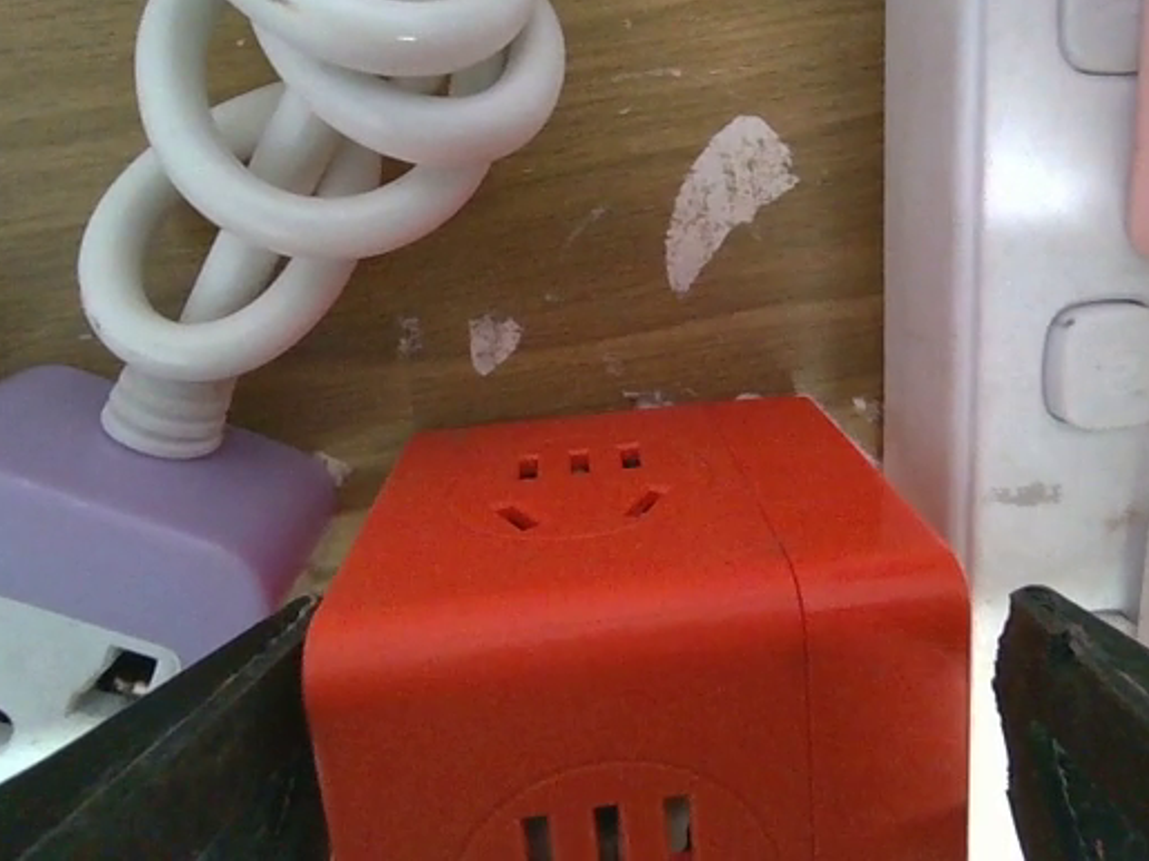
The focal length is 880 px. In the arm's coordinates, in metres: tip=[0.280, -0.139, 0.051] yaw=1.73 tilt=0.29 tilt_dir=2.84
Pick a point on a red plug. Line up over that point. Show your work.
Red plug: at (668, 632)
Spot straight below the gripper: (675, 648)
Gap right in the image: about -0.003 m
Gap up in the image: about 0.013 m
Image right, in the arm's axes = (cos(yaw), sin(yaw)) = (cos(1.73), sin(1.73)) = (-0.159, 0.987)
Image up, in the arm's axes = (-sin(yaw), cos(yaw)) = (-0.987, -0.159)
Move = gap right * image right + gap up * image up = -0.003 * (-0.159, 0.987) + 0.013 * (-0.987, -0.159) = (-0.012, -0.005) m
Goal = tip + move = (0.280, -0.139) + (-0.012, -0.005) = (0.268, -0.144) m
Distance to move = sqrt((-0.012)^2 + (-0.005)^2) = 0.013 m
Lined up already (within 0.02 m)? 0.013 < 0.02, so yes
